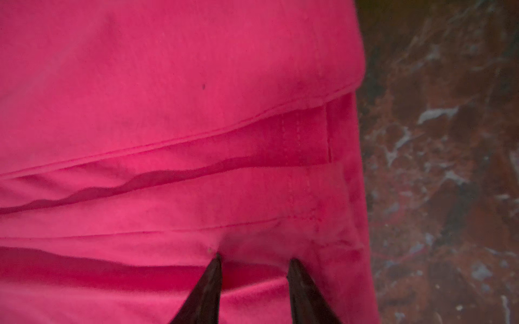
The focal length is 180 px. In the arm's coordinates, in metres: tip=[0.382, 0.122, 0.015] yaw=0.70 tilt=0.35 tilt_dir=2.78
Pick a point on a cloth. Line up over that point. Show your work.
Cloth: pixel (179, 127)
Spot straight below the gripper: (251, 267)
Error right in the image ≈ -0.031 m
Error up in the image ≈ 0.067 m
Image right, in the arm's axes = (cos(yaw), sin(yaw)) = (cos(0.70), sin(0.70)) = (0.765, 0.644)
Image up, in the arm's axes = (-sin(yaw), cos(yaw)) = (-0.644, 0.765)
Move = error right · image right + error up · image up = -0.031 · (0.765, 0.644) + 0.067 · (-0.644, 0.765) = (-0.067, 0.031) m
Goal = tip + move = (0.382, 0.122) + (-0.067, 0.031) = (0.315, 0.153) m
Distance to move = √((-0.067)² + 0.031²) = 0.074 m
Already lined up (within 0.02 m)? 0.074 ≥ 0.02, so no
